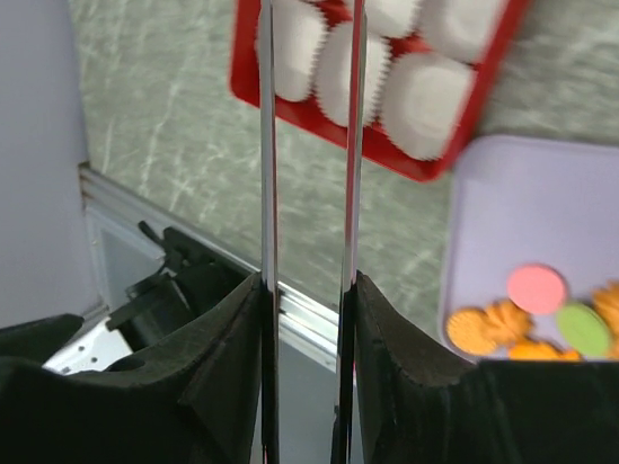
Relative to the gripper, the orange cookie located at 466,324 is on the right.
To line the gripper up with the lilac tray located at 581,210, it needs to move 19.5 cm right.
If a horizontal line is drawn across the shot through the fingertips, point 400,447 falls below it.
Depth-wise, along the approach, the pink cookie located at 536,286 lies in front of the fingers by 11.5 cm.
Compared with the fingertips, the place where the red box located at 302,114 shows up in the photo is higher.
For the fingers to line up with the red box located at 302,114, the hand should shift 1.6 cm left.
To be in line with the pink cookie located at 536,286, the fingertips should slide 17.8 cm right.
